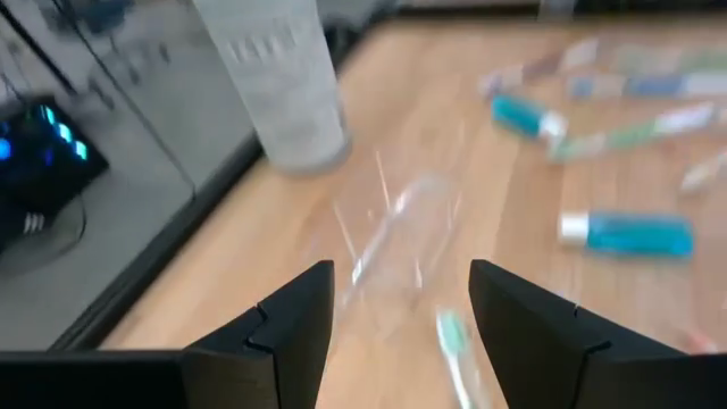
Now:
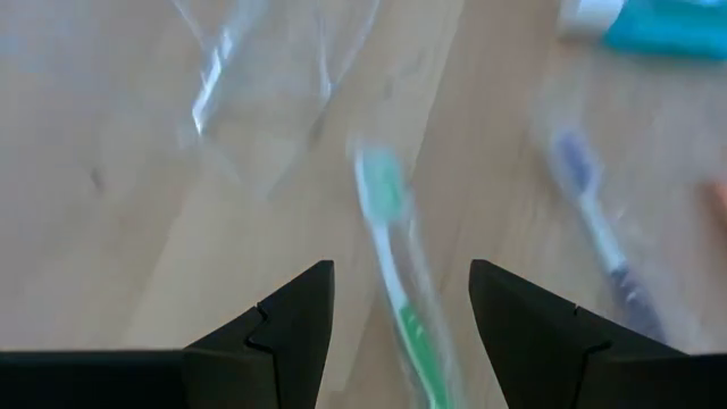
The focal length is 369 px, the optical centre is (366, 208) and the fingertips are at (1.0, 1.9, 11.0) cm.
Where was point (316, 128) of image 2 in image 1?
[412, 305]
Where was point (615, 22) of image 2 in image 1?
[588, 238]
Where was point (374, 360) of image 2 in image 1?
out of view
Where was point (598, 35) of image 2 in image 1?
[581, 245]
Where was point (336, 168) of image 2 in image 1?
[425, 324]
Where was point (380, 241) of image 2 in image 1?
[453, 365]
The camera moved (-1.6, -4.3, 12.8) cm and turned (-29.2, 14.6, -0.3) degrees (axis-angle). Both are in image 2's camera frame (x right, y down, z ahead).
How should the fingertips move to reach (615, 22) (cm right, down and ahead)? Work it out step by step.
Match in image 1: (588, 238)
Lens distortion: small
Without the rotation = (588, 238) rotated by (29.2, -14.6, 0.3) degrees = (487, 47)
Shift in x = 487 - 615 = -128 px
Pixels from centre = 487 - 366 = 121 px
Depth = (focal length * move right - pixels from centre * move ahead) / shift = (369 * (-1.6) - 121 * 12.8) / (-128) = (-590.4 - 1548.8) / (-128) = -2139.2 / (-128) = 16.7 cm
Right of the camera: about 11.4 cm
Down from the camera: about -8.5 cm
From the fingertips = (right, down, depth) - fingertips = (11.4, -8.5, 16.7) - (1.0, 1.9, 11.0) = (10.4, -10.4, 5.7) cm
If I closed now, would that point be between the fingertips? no
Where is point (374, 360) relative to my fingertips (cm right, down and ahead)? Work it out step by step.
Match in image 1: out of view, so can't triangulate
Estimated depth: about 14.7 cm
Right of the camera = (x - centre x) * depth / focal length = (374 - 366) * 14.7 / 369 = 0.3 cm
Down from the camera = (y - centre y) * depth / focal length = (360 - 208) * 14.7 / 369 = 6.1 cm
From the fingertips = (right, down, depth) - fingertips = (0.3, 6.1, 14.7) - (1.0, 1.9, 11.0) = (-0.7, 4.2, 3.7) cm
If I closed now, would that point be between the fingertips? no
